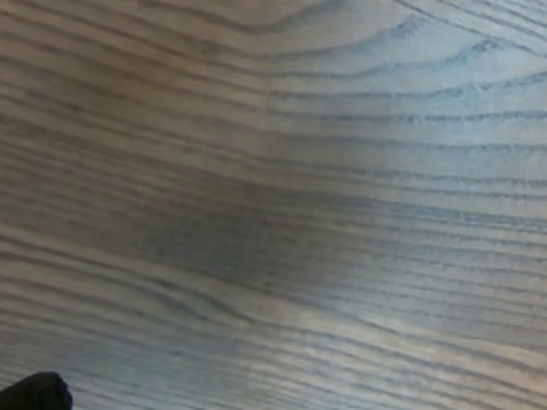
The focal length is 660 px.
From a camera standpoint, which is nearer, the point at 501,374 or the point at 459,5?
the point at 459,5

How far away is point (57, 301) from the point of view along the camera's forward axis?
0.28 m

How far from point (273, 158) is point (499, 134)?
3.55 inches

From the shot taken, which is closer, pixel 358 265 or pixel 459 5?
pixel 459 5

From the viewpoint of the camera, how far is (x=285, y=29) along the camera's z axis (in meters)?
0.25

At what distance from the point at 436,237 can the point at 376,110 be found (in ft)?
0.19

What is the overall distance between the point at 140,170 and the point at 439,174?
11.5cm

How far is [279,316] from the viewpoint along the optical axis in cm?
27.1

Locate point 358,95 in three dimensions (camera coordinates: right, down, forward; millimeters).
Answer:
(33, -42, 251)

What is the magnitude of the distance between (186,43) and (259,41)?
0.087 ft

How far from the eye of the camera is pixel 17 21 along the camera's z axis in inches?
9.96

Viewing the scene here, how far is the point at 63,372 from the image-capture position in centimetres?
28.1

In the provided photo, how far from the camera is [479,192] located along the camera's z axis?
25.6cm

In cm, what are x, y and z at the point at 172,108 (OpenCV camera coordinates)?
(-3.6, -3.7, 25.6)

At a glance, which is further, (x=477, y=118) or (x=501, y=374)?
(x=501, y=374)

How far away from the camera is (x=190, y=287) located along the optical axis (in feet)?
0.89

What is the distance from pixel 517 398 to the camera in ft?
0.90

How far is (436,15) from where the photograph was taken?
0.24m

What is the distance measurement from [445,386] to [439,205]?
0.08 metres

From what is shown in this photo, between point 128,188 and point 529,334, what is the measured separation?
17.4 cm

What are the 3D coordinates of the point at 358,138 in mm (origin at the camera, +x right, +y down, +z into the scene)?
(33, -26, 254)
